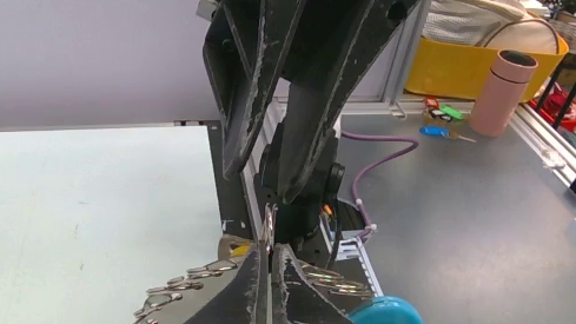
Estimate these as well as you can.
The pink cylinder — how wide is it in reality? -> 6.1 centimetres
